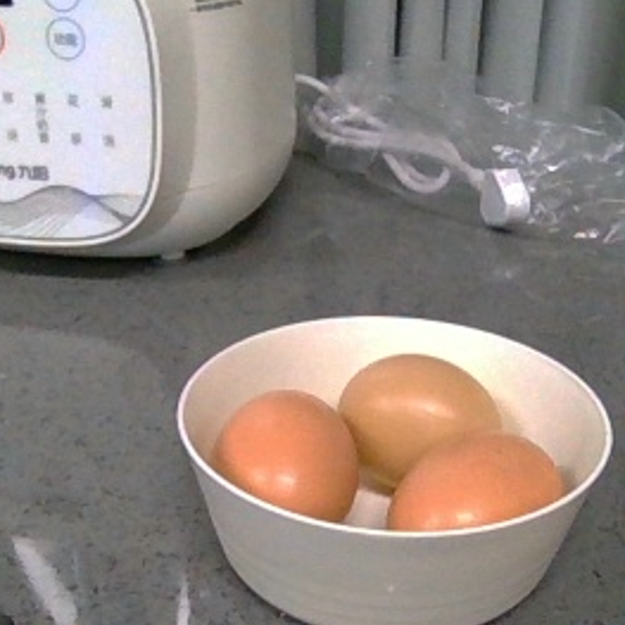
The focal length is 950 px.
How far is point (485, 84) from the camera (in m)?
0.62
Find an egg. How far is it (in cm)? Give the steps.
Position in the image: (281, 447)
Opposite edges: (230, 418), (357, 482)
Size in pixels = √((357 − 230)² + (482 − 418)²) = 142 px
True size ≈ 4.1 cm
Depth = focal length × true size / size in pixels = 950 × 4.1 / 142 = 27.4 cm
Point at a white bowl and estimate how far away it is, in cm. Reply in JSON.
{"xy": [355, 578], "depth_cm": 22.8}
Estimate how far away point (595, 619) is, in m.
0.26
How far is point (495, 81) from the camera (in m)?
0.65
